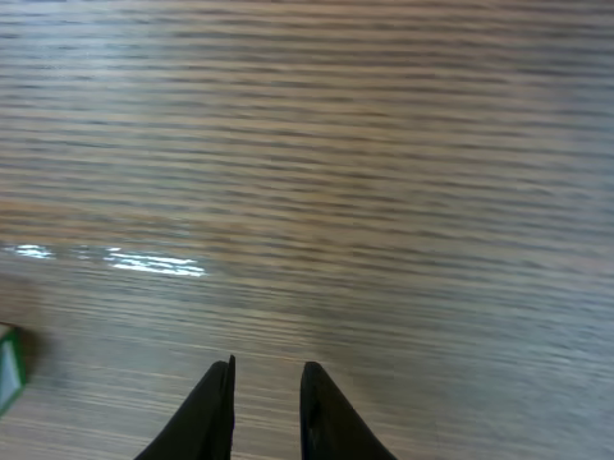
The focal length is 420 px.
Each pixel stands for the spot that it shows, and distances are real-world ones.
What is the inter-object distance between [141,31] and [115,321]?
0.281 feet

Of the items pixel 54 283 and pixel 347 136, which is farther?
pixel 54 283

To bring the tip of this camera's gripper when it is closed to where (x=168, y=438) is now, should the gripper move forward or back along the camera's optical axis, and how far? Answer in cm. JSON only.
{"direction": "back", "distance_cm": 3.6}

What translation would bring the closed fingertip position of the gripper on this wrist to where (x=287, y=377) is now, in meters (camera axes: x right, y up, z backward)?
(0.003, -0.012, -0.037)

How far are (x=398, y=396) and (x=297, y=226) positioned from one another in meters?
0.07

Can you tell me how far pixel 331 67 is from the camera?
0.304ft

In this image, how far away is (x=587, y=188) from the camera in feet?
0.33

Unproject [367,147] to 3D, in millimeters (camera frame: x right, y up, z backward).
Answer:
(14, 19, -100)

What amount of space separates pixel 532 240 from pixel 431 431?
7.1cm

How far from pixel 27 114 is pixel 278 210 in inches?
2.73

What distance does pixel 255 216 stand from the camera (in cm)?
10.9

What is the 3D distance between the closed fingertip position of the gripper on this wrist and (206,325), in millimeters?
37

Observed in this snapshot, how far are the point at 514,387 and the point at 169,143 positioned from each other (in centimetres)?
12.0

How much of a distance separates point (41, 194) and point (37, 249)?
0.02 meters

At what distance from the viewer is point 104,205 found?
109 mm

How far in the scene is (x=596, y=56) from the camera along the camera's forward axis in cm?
9.0

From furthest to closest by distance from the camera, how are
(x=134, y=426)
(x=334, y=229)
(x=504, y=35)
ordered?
(x=134, y=426) → (x=334, y=229) → (x=504, y=35)

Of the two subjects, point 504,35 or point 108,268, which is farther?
point 108,268

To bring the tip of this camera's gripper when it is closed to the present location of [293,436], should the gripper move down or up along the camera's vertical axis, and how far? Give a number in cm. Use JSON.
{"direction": "down", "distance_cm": 3.7}

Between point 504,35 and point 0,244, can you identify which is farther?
point 0,244

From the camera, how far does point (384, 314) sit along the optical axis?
0.392ft

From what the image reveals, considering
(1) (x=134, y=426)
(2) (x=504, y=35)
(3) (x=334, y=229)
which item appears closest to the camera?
(2) (x=504, y=35)

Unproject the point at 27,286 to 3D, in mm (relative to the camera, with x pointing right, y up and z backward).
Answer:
(-88, -18, -123)

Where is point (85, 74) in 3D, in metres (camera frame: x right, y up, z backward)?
(-0.054, 0.038, -0.095)

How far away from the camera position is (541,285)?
113 mm

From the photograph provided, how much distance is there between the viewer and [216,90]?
3.76 inches

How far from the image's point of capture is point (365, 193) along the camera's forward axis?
0.10 metres
